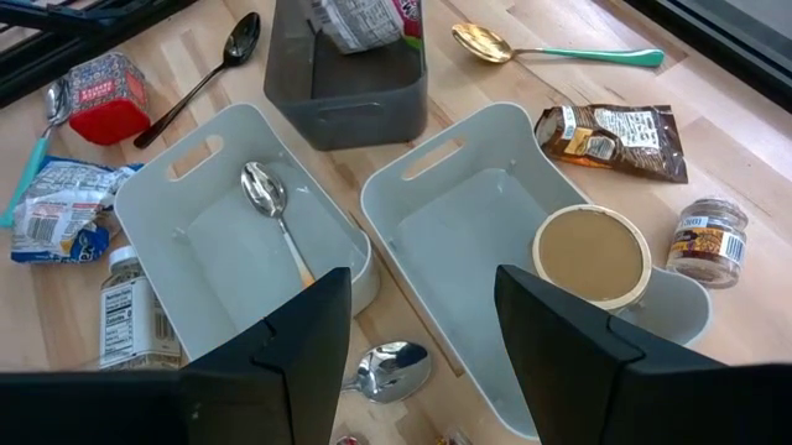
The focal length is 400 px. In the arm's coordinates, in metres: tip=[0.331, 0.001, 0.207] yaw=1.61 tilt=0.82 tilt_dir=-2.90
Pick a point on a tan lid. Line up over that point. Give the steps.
Tan lid: at (592, 252)
Where the gripper would land: (471, 364)
Gap right in the picture ≈ 0.071 m
Gap up in the picture ≈ 0.044 m
Picture right, in the arm's axes = (cos(yaw), sin(yaw)) = (cos(1.61), sin(1.61)) = (-0.039, 0.999)
Picture up, in the arm's axes = (-sin(yaw), cos(yaw)) = (-0.999, -0.039)
Move = gap right · picture right + gap up · picture up = 0.071 · (-0.039, 0.999) + 0.044 · (-0.999, -0.039) = (-0.047, 0.069) m
Goal = tip + move = (0.331, 0.001) + (-0.047, 0.069) = (0.284, 0.070) m
Length of the move = √((-0.047)² + 0.069²) = 0.083 m
Lined up already (within 0.02 m)? 0.083 ≥ 0.02, so no
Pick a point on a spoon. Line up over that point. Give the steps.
Spoon: at (275, 211)
Where the gripper would land: (471, 364)
Gap right in the picture ≈ -0.167 m
Gap up in the picture ≈ 0.136 m
Picture right, in the arm's axes = (cos(yaw), sin(yaw)) = (cos(1.61), sin(1.61)) = (-0.039, 0.999)
Picture up, in the arm's axes = (-sin(yaw), cos(yaw)) = (-0.999, -0.039)
Move = gap right · picture right + gap up · picture up = -0.167 · (-0.039, 0.999) + 0.136 · (-0.999, -0.039) = (-0.129, -0.172) m
Goal = tip + move = (0.331, 0.001) + (-0.129, -0.172) = (0.202, -0.171) m
Length of the move = √((-0.129)² + (-0.172)²) = 0.215 m
Lined up already (within 0.02 m)? 0.215 ≥ 0.02, so no
